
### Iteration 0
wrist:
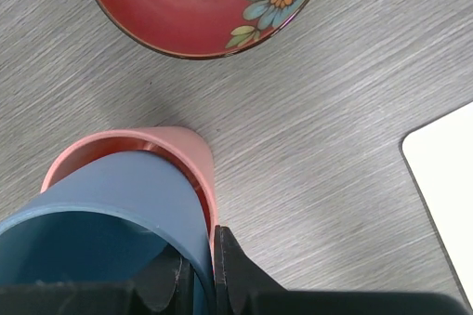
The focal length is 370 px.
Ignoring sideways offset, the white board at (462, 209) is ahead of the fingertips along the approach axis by 87 mm.
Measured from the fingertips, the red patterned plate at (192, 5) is 155 mm away.

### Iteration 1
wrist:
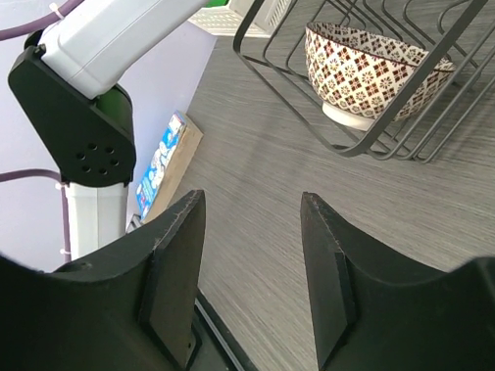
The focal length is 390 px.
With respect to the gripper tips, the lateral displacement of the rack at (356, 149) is 61 mm right.
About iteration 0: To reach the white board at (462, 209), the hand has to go right.
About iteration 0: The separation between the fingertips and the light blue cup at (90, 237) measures 53 mm.
